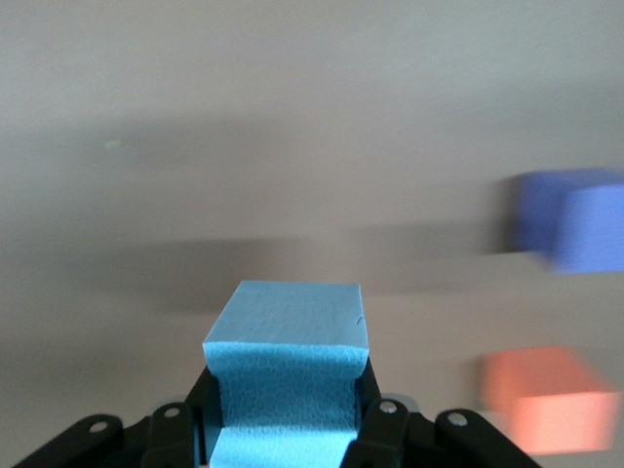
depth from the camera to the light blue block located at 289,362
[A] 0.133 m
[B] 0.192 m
A
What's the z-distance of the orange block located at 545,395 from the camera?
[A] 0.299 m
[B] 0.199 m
A
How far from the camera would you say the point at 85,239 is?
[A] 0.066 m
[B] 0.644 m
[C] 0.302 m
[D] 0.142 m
C
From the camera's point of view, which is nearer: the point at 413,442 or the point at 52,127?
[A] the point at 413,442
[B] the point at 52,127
A
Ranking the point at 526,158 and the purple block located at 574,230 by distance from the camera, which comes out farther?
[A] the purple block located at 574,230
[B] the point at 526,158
B
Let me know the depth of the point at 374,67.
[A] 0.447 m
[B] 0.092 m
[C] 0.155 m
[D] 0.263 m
D
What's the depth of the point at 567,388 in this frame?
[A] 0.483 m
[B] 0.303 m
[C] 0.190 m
B
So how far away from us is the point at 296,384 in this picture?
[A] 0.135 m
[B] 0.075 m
A
